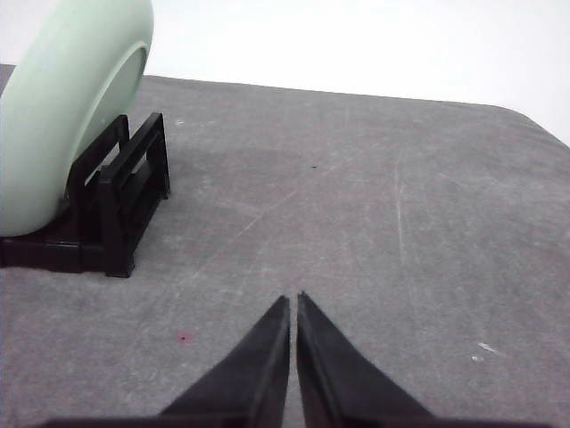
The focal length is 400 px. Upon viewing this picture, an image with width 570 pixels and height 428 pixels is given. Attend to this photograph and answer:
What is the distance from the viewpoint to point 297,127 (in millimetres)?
555

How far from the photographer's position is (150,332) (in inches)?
9.90

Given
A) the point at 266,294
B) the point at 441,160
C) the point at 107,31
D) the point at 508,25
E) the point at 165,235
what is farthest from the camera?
the point at 508,25

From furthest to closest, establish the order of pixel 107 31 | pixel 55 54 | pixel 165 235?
pixel 165 235
pixel 107 31
pixel 55 54

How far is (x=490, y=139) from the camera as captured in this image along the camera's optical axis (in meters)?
0.575

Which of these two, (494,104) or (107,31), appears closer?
(107,31)

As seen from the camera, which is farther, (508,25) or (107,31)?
(508,25)

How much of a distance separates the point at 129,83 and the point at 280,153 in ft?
0.672

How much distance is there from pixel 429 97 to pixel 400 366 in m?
0.558

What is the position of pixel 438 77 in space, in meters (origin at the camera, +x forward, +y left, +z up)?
(0.667, -0.255, 0.227)

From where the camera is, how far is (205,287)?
0.943 ft

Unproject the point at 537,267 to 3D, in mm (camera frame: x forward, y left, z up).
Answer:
(336, -211, -45)

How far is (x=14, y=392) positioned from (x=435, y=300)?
266 millimetres

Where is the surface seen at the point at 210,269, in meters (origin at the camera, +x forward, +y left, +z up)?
(0.303, 0.055, -0.042)

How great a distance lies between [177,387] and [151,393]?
0.014 metres

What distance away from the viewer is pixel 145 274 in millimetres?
294

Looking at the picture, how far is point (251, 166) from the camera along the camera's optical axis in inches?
17.60

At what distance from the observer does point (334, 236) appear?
34.9 cm

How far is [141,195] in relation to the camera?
0.323m

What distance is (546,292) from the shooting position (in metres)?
0.311

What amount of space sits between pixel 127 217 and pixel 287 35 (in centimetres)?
47.2

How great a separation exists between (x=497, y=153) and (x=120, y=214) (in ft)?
1.571

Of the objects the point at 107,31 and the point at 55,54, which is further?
the point at 107,31
